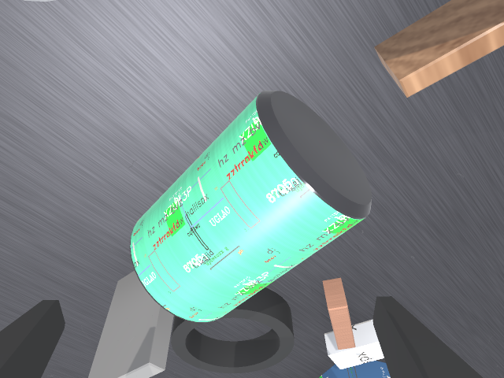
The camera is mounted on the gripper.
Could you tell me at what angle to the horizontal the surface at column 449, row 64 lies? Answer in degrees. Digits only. 0
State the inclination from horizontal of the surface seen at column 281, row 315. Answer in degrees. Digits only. 90
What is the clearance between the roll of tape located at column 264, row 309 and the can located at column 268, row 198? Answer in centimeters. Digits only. 4.5
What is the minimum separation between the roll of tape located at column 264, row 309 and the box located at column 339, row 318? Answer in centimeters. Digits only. 3.1
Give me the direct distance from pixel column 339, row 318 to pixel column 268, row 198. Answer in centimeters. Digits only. 17.1
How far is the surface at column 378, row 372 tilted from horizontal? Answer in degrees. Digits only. 90
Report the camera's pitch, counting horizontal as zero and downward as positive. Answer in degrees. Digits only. 51
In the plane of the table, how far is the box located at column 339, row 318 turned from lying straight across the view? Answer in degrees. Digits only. 75
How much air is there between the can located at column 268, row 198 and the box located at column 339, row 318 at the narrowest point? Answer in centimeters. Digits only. 7.7
